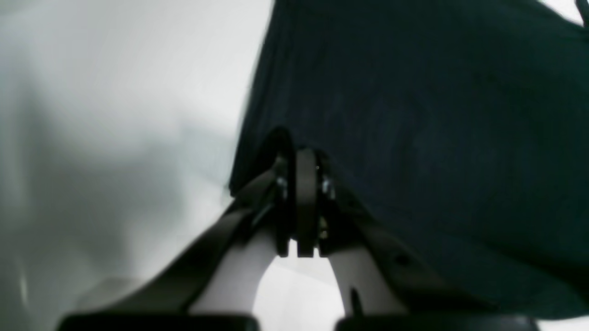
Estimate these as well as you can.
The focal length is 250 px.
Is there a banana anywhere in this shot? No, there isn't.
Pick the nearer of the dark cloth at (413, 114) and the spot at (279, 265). The spot at (279, 265) sits closer.
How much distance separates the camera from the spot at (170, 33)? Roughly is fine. It's about 22 centimetres away.
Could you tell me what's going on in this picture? A dark gripper reaches up from the bottom of the view towards a large piece of dark fabric lying on a pale, blurry surface.
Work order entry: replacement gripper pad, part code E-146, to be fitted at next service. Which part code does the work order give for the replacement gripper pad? E-146
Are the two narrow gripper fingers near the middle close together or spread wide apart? They are close together, with only a thin gap between them.
